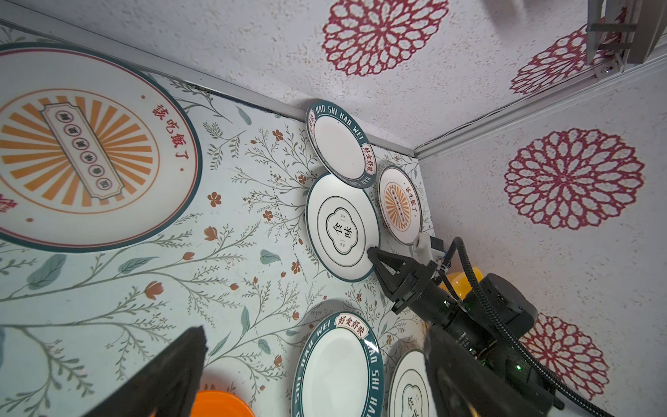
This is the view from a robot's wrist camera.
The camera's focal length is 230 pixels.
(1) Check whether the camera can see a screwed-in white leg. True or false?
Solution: false
(2) Identify the one closer to the camera: the spot at pixel column 452, row 330 or the spot at pixel column 589, row 228.
Solution: the spot at pixel column 452, row 330
(3) Find an orange sunburst. Give the pixel, then the depth in meters. If it isn't there, say "skip".
Solution: column 82, row 148, 0.218 m
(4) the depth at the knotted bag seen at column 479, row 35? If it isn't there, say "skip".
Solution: skip
